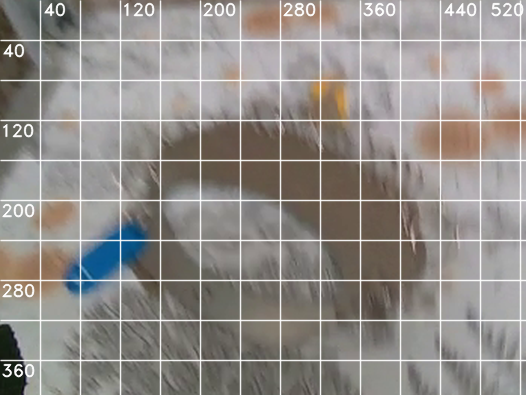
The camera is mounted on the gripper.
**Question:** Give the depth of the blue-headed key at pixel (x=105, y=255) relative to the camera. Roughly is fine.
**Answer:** 32 cm

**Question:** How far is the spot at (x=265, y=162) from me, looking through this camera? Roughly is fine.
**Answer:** 35 cm

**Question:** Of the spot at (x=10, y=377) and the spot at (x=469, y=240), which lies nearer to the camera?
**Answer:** the spot at (x=10, y=377)

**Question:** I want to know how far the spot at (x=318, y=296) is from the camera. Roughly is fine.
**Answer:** 29 cm

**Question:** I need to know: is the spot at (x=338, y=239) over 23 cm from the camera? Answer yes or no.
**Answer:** yes

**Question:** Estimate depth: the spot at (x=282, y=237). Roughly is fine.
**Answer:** 32 cm

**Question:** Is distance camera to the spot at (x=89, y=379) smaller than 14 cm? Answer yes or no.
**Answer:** no

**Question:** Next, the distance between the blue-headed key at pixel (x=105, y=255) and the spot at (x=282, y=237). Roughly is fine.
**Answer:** 10 cm

